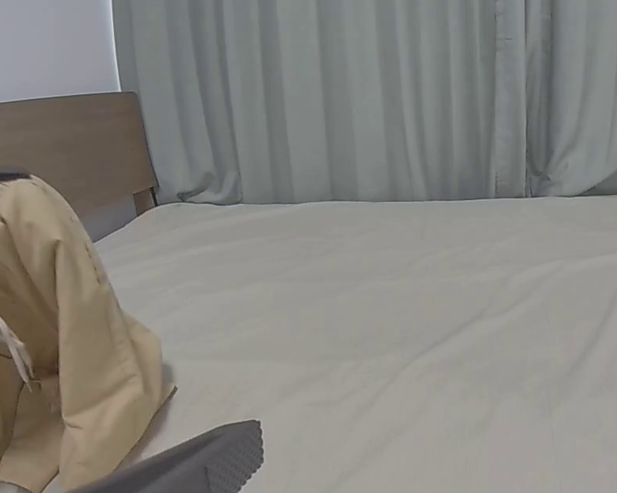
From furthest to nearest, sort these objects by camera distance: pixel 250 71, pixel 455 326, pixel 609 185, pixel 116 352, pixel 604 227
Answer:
pixel 250 71 > pixel 609 185 > pixel 604 227 > pixel 455 326 > pixel 116 352

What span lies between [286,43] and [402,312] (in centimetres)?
109.4

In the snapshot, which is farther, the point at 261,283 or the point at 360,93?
the point at 360,93

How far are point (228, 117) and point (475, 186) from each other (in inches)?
38.61

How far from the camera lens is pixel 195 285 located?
0.96 metres

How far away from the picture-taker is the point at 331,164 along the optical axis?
152.5cm

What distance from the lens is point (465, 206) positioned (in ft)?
4.16

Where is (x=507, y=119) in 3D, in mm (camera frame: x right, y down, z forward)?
(641, -428, 1198)

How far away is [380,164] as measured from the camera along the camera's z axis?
1446mm

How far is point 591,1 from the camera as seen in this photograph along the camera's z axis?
952mm

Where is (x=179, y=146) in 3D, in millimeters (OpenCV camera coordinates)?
(-518, -380, 1625)

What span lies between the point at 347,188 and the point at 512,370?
3.641ft

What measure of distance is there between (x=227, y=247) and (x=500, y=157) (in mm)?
929

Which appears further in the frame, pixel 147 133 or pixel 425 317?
pixel 147 133

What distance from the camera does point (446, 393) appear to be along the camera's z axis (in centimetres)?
48.6

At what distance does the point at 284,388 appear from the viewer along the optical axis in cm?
57.0

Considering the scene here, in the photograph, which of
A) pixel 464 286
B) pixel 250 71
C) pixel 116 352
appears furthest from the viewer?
pixel 250 71

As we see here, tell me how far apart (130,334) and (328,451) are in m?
0.29

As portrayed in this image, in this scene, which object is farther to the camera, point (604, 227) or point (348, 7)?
point (348, 7)

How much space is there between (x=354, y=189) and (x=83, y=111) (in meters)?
1.01

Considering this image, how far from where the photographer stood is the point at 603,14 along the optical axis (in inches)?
37.40

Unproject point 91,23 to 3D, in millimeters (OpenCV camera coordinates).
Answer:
(-898, -823, 1465)

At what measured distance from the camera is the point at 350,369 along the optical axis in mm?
578
